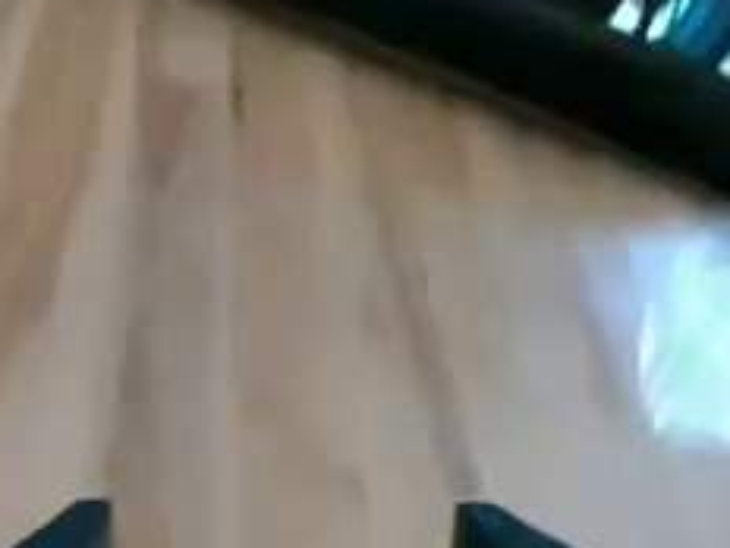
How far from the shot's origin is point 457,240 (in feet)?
1.50

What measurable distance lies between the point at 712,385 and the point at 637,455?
0.291ft

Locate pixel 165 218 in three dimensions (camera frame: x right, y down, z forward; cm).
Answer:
(-7.2, -2.0, 36.0)

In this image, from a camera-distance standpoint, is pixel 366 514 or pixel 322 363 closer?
pixel 366 514

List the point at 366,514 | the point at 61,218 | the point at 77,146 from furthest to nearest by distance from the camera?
1. the point at 77,146
2. the point at 61,218
3. the point at 366,514

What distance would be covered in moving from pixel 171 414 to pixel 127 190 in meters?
0.11

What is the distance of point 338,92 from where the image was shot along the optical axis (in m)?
0.51

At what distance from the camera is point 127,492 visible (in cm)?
25.5

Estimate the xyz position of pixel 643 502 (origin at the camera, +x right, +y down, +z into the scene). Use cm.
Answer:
(9.6, 8.1, 37.1)

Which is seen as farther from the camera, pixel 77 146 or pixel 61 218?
pixel 77 146

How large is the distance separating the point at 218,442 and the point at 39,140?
0.14 metres

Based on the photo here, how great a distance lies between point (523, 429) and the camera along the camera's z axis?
1.209ft

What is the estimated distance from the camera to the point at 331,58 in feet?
1.77

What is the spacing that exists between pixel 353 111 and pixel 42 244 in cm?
22.1

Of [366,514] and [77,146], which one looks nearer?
[366,514]

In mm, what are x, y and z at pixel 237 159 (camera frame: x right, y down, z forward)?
(-53, -46, 416)

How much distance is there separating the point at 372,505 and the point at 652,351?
0.21m

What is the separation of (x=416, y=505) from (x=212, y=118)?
19.9cm

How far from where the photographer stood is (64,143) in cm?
36.3

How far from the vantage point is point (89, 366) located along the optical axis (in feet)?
0.93

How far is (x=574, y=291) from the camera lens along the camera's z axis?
472mm

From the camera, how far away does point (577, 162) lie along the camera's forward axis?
0.59m

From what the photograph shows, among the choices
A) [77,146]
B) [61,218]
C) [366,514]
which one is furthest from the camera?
[77,146]
